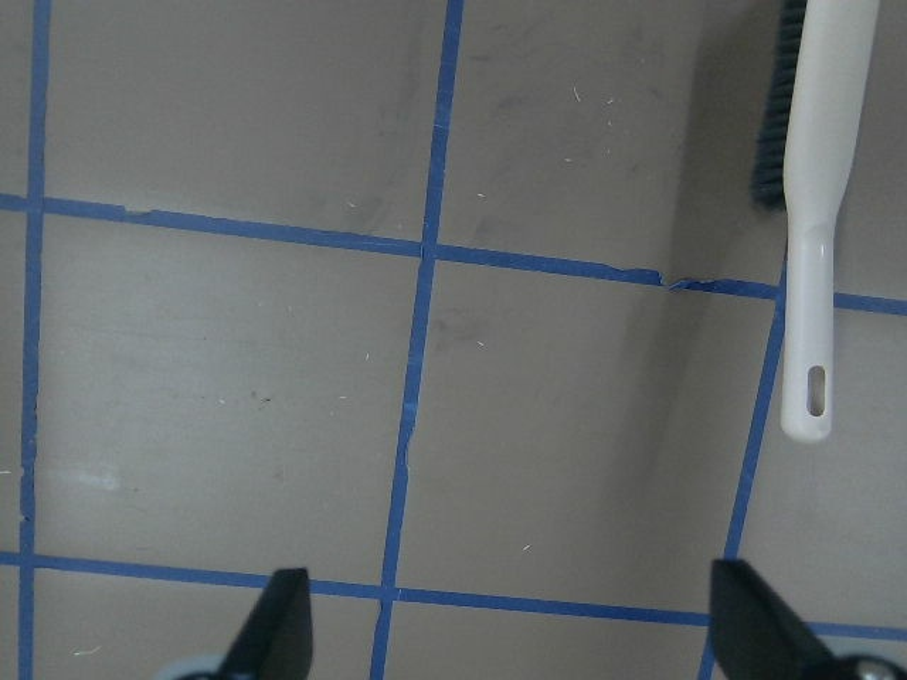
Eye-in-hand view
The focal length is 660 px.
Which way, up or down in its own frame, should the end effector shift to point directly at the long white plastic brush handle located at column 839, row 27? up
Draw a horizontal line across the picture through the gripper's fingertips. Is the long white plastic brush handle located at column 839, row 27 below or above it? Above
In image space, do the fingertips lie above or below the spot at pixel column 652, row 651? Above
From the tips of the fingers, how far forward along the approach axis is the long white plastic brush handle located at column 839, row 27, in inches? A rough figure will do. 8
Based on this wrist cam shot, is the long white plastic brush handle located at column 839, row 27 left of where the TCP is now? No
